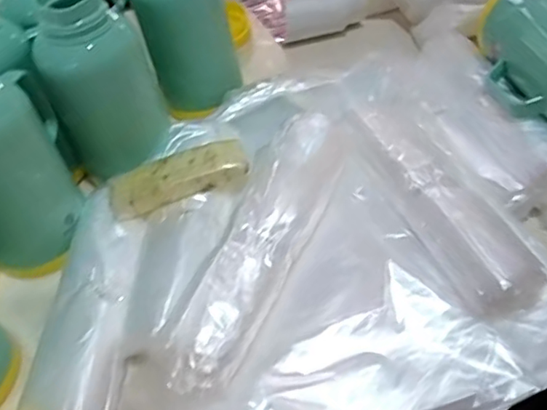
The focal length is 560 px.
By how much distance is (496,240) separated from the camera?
1.851ft

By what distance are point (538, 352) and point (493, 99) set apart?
1.127 feet

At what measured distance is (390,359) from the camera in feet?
1.794

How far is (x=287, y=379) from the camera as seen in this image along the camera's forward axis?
536 millimetres

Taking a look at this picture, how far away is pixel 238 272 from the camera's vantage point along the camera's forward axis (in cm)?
57.9

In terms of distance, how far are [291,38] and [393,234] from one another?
21.71 inches

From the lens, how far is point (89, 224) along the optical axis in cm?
71.3

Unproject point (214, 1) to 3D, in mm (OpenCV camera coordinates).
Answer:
(-87, -301, 838)

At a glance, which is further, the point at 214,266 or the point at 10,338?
the point at 10,338

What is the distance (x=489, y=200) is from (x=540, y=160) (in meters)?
0.080

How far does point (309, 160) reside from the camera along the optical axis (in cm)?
65.6

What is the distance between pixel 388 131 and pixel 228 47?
0.321m

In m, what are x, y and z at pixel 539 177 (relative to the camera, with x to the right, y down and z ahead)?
(0.305, -0.031, 0.628)

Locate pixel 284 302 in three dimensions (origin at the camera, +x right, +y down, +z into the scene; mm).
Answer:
(11, 104, 597)

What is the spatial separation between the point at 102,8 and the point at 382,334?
502 mm

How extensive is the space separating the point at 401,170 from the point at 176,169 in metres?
0.278

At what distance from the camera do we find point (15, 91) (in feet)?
2.120

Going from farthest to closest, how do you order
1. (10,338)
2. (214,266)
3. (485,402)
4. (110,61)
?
(110,61)
(10,338)
(214,266)
(485,402)

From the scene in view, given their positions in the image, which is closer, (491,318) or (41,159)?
(491,318)

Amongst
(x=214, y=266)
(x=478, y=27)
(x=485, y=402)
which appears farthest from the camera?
(x=478, y=27)

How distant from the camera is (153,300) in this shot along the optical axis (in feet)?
2.044

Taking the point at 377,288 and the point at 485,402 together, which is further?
the point at 377,288

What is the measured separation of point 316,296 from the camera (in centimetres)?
60.3
